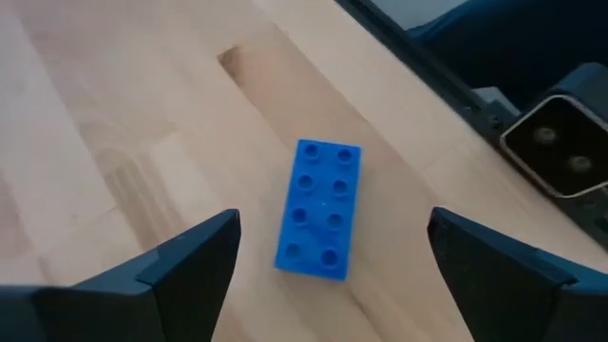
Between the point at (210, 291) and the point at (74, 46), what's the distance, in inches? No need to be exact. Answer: 8 in
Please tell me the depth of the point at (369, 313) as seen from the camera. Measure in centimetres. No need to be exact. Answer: 14 cm
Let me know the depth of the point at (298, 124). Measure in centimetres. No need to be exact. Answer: 18 cm
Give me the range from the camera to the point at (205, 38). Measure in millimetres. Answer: 203 mm
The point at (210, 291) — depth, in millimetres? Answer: 83 mm
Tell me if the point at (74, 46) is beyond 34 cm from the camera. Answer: no
